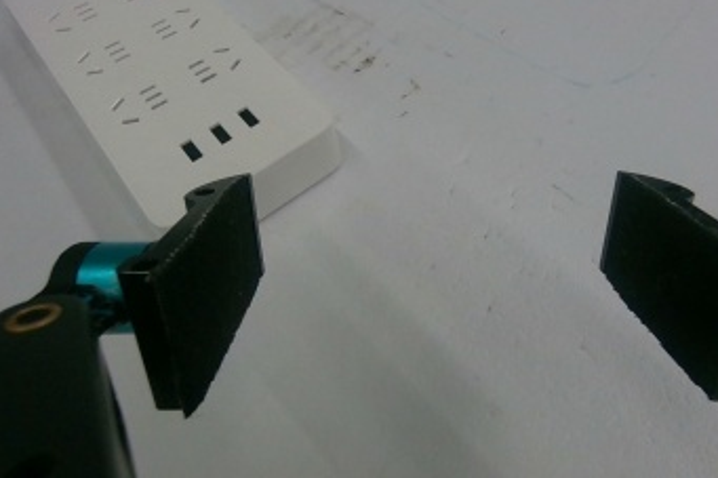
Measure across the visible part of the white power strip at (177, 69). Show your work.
Physical size ≈ 8.6 cm
Edge pixels: (88, 129), (241, 27)
Size in pixels = √((241 − 88)² + (129 − 27)²) = 184 px
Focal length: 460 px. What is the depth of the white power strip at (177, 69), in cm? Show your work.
Depth = focal length × physical size / size in pixels = 460 × 8.6 / 184 = 21.5 cm
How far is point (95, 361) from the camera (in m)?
0.06
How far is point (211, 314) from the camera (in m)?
0.09
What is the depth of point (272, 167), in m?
0.19
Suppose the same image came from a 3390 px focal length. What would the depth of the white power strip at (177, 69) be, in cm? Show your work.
Depth = focal length × physical size / size in pixels = 3390 × 8.6 / 184 = 158.4 cm
